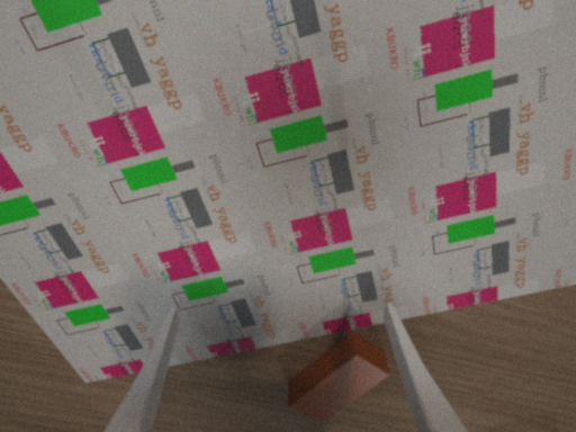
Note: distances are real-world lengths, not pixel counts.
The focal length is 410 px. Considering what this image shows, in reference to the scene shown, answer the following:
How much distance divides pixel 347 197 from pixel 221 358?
123 millimetres

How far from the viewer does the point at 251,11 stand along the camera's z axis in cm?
14.3

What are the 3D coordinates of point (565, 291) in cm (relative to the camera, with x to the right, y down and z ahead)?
(14.4, 3.9, 21.1)

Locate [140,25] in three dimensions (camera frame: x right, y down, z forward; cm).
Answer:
(-5.3, -6.8, 14.5)

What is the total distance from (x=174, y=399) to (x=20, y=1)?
0.721 ft

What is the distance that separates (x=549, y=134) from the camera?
167 millimetres

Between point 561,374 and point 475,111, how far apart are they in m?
0.183

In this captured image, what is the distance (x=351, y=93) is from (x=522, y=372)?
0.202 metres

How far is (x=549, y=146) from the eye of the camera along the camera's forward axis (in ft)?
0.558

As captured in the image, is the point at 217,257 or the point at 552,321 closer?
the point at 217,257

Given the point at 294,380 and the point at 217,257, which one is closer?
the point at 217,257

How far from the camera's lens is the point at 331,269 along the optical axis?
0.201 meters

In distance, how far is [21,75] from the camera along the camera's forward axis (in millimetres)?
153

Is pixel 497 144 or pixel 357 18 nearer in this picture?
pixel 357 18

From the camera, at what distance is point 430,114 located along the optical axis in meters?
0.162

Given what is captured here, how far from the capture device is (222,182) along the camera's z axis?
0.579 ft

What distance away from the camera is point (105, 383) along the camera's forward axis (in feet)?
0.798
